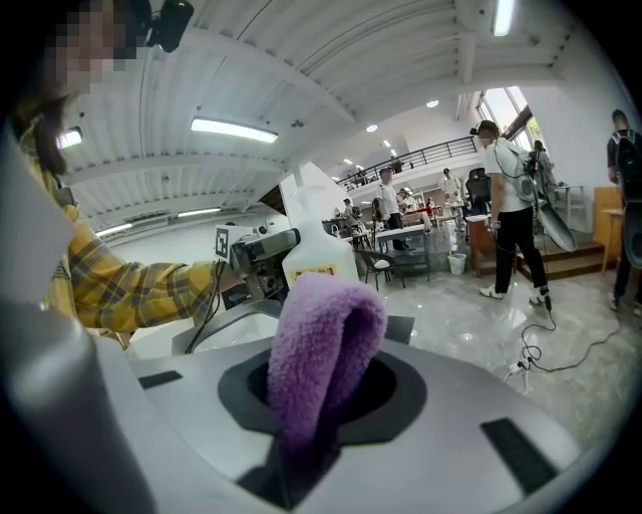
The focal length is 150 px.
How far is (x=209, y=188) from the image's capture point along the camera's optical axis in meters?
3.164

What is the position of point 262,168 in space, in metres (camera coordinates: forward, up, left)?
(2.906, 1.963, 1.361)

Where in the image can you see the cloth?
(324, 337)

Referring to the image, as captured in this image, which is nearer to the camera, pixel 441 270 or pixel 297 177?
pixel 441 270

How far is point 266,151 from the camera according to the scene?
2630 millimetres

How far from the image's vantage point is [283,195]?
3966 mm

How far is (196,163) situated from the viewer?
1.893 meters

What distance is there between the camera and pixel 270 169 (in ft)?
10.031

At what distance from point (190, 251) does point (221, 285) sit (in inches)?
215.97

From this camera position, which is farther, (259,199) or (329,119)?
(259,199)

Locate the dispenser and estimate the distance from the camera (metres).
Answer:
[315,236], 0.208 metres

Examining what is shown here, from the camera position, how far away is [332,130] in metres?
2.392

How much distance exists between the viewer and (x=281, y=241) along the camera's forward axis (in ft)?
0.695

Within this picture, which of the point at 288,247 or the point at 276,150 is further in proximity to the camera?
the point at 276,150

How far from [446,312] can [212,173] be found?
15.116 ft

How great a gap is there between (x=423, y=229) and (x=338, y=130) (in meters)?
2.332

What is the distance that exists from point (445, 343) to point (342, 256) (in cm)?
136.6

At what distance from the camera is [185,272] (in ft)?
0.792

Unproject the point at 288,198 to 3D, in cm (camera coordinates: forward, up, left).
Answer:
(399.1, 165.3, 100.3)
